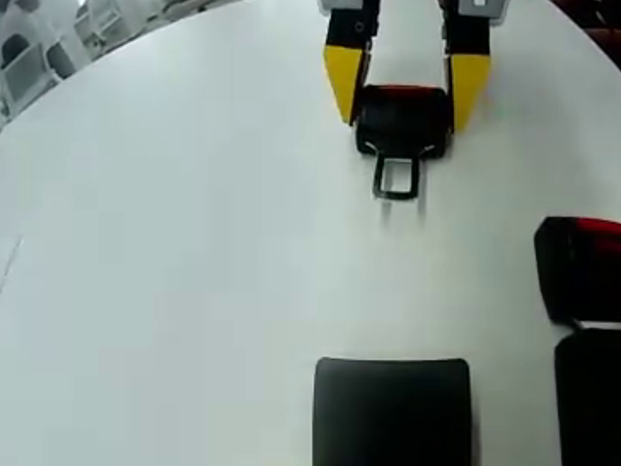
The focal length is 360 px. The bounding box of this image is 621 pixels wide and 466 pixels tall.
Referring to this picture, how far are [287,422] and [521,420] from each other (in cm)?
9.0

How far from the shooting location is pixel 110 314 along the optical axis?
0.171 m

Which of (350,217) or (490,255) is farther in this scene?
(350,217)

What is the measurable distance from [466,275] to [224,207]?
0.418ft

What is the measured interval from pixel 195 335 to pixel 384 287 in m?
0.086

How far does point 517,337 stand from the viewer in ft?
0.400

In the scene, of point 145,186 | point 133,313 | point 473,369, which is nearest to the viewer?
point 473,369

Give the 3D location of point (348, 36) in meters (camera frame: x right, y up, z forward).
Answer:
(0.015, 0.109, 0.178)

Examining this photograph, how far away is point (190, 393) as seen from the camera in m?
0.137

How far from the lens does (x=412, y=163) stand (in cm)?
18.1

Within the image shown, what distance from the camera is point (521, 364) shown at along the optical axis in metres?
0.115

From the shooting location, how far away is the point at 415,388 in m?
0.095

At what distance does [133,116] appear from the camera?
0.293 m

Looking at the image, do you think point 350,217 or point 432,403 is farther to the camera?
point 350,217

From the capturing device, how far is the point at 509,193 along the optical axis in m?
0.164

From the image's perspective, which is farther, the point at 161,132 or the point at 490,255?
the point at 161,132

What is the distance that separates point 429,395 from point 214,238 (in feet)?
0.430

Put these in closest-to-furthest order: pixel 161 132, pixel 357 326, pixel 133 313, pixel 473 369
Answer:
pixel 473 369, pixel 357 326, pixel 133 313, pixel 161 132

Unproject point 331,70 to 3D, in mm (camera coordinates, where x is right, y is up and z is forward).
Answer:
(7, 91, 188)

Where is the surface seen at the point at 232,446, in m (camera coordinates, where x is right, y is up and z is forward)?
(-0.034, -0.080, 0.121)

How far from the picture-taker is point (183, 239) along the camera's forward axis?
0.612 ft

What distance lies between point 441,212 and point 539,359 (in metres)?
0.081

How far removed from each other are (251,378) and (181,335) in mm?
42
